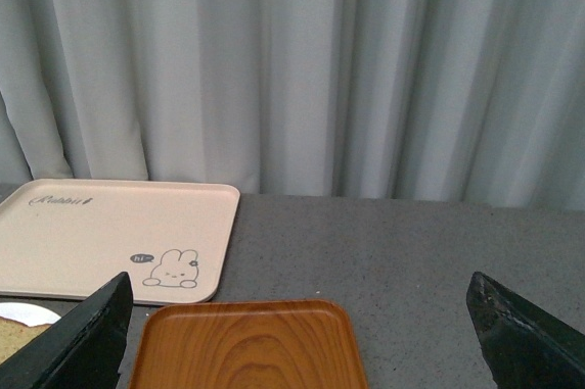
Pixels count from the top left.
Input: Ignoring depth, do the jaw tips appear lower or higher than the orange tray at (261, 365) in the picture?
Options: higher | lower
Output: higher
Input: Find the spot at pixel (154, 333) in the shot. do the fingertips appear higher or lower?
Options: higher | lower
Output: higher
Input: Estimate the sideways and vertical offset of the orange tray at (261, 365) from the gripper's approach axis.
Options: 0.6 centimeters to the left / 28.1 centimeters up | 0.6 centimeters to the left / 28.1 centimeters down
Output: 0.6 centimeters to the left / 28.1 centimeters down
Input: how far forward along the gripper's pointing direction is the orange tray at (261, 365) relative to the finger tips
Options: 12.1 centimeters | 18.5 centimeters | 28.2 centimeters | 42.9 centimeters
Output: 18.5 centimeters
